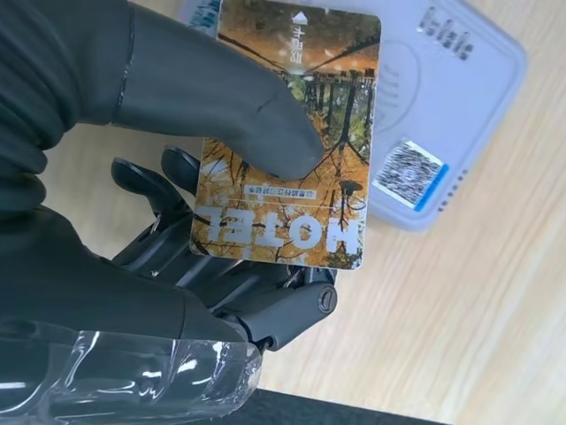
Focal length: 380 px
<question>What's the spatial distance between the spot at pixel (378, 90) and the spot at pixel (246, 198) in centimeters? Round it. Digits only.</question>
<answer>6</answer>
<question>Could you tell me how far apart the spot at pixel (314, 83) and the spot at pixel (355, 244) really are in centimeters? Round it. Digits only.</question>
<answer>5</answer>
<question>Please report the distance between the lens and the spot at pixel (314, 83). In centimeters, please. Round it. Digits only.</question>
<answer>12</answer>
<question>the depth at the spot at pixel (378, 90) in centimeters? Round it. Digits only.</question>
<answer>13</answer>
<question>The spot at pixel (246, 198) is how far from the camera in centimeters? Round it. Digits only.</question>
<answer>13</answer>
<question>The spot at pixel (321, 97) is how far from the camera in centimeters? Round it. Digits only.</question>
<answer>12</answer>
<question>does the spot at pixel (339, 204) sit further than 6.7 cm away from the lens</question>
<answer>yep</answer>
